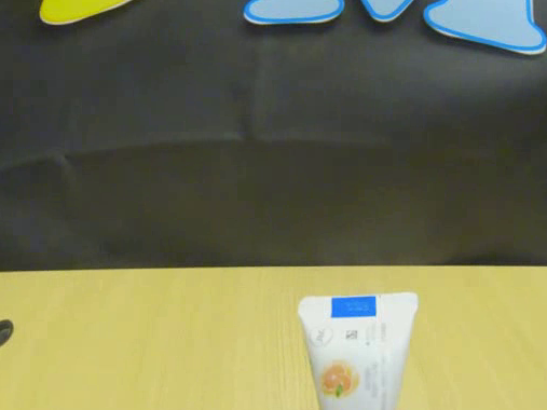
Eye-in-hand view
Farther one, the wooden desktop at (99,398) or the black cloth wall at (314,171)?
black cloth wall
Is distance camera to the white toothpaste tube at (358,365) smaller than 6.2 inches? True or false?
true
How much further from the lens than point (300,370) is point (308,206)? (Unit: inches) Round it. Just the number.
8
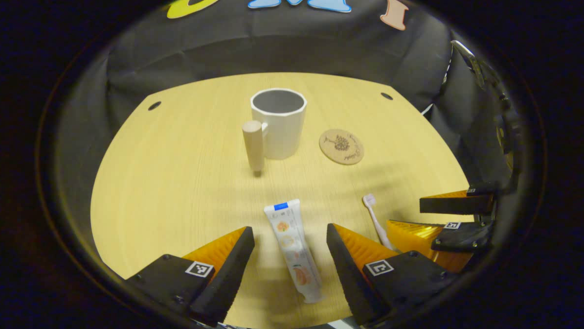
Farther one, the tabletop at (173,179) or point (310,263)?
tabletop at (173,179)
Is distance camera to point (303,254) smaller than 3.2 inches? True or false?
false
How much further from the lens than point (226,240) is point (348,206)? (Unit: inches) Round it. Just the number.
4
